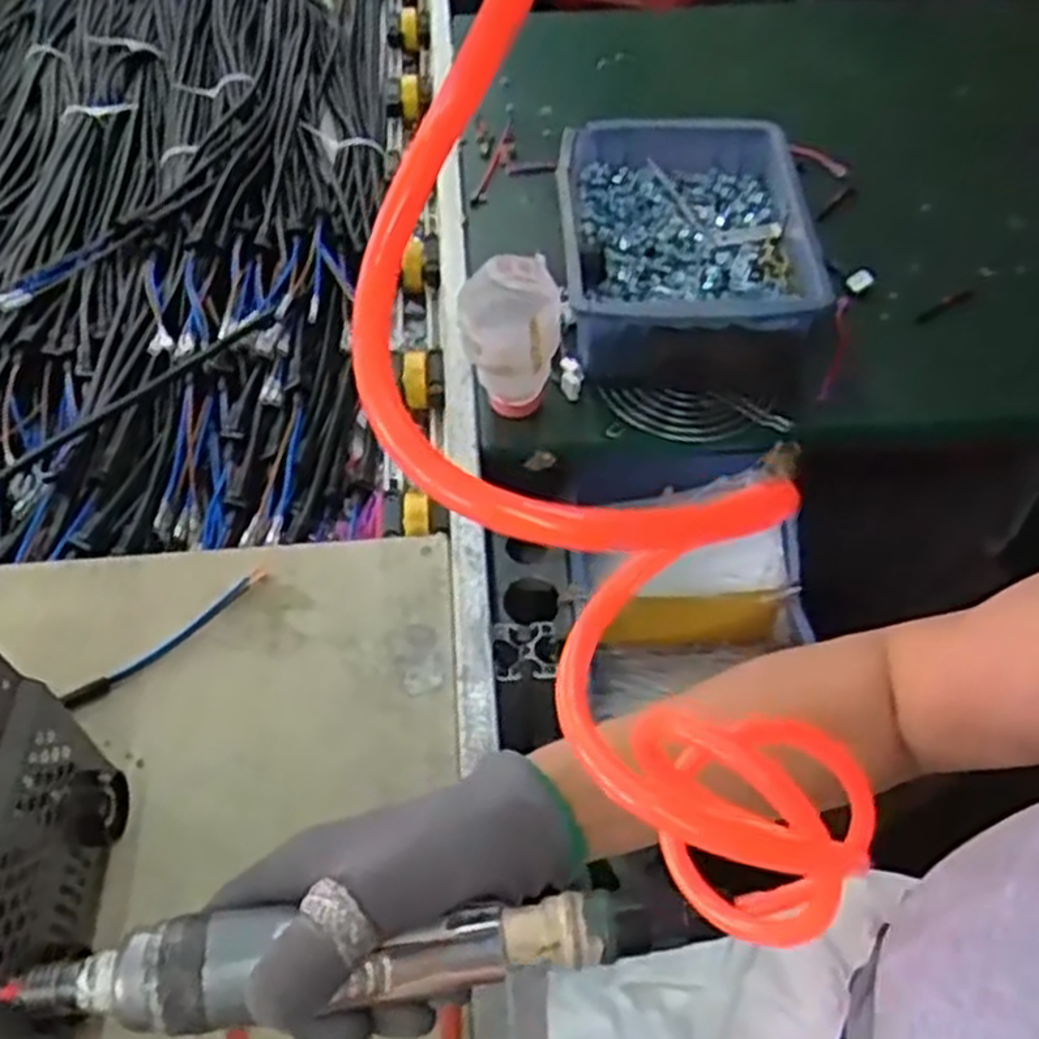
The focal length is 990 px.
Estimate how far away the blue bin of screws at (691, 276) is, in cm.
77.6
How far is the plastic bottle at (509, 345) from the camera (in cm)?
69.2
